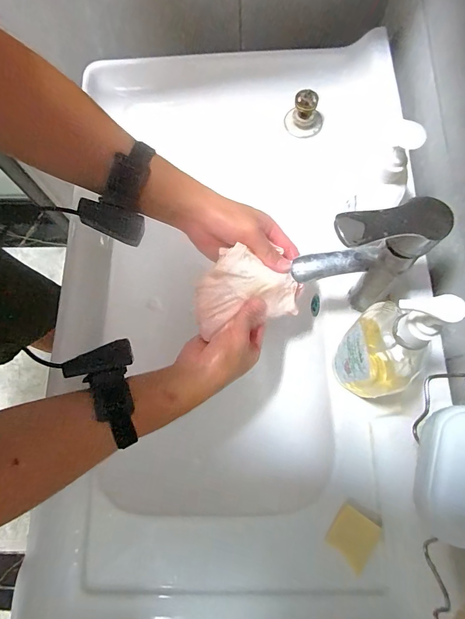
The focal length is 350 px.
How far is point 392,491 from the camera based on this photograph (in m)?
0.376

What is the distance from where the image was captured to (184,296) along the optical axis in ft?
1.903

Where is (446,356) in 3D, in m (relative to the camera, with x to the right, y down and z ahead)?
(0.235, 0.052, 0.374)

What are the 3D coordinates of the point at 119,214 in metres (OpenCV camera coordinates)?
(-0.125, -0.104, 0.397)

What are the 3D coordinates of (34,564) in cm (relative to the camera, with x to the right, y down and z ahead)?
(-22.3, 28.8, 37.8)

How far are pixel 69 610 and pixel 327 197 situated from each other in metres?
0.663

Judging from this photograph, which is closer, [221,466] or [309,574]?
[309,574]

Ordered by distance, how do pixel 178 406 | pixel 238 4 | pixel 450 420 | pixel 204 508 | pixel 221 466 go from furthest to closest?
pixel 238 4, pixel 221 466, pixel 204 508, pixel 178 406, pixel 450 420

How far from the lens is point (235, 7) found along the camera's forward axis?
598 millimetres

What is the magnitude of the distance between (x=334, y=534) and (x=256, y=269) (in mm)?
315

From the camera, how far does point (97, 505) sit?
0.410 meters

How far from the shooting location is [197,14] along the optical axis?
23.92 inches

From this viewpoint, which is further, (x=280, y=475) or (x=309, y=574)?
(x=280, y=475)

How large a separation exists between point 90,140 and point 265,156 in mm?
348

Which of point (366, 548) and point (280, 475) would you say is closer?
point (366, 548)

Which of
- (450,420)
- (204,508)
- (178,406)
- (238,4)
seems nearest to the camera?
(450,420)

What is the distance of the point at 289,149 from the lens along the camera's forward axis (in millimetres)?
615

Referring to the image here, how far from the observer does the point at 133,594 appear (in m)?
0.368

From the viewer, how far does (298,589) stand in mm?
359

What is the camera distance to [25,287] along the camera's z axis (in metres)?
0.689

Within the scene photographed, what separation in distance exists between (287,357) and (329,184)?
30.1 cm

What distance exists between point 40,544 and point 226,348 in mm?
311

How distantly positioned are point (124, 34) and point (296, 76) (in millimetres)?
304
